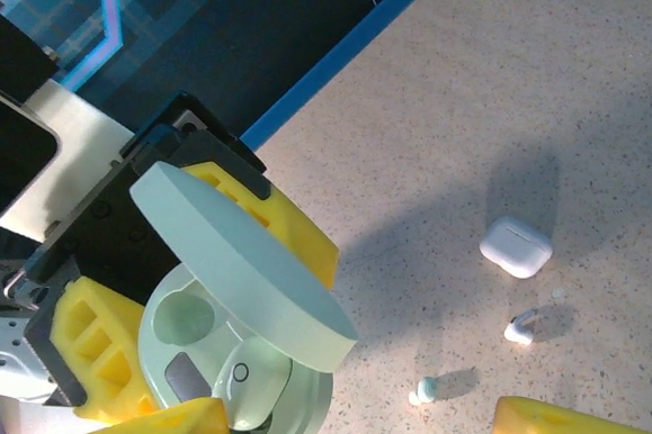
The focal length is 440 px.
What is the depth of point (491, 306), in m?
0.392
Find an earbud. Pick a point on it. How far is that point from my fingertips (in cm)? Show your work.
Where the fingertips would meet: at (359, 419), depth: about 9.3 cm
Earbud: at (255, 374), depth: about 9.4 cm
Ahead = object depth - fingertip depth = 9.4 - 9.3 = 0.1 cm
Right of the fingertips: about -2.2 cm
Down from the fingertips: about -0.9 cm
Straight-line distance = sqrt(ahead^2 + right^2 + down^2) = sqrt(0.1^2 + (-2.2)^2 + (-0.9)^2) = 2.4 cm
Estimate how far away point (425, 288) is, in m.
0.430
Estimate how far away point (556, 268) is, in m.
0.382
